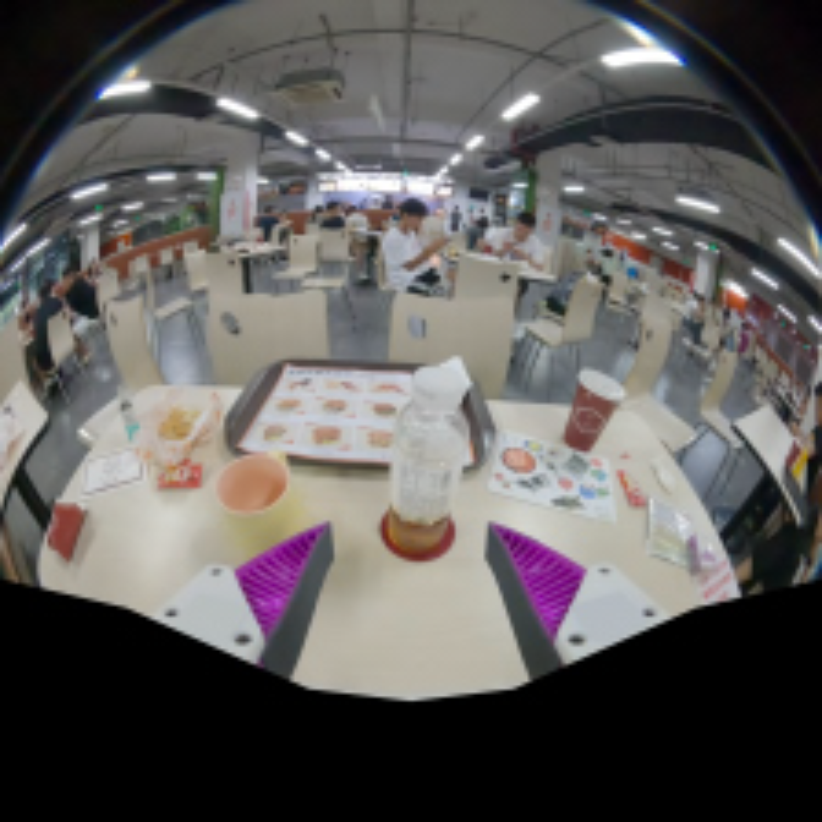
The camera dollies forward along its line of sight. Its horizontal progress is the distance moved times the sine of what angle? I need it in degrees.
about 54°
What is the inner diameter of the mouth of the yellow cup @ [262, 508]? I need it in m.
about 0.079 meters
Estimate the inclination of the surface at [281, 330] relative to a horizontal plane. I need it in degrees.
about 75°
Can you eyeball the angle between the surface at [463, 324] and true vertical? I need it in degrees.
about 15°
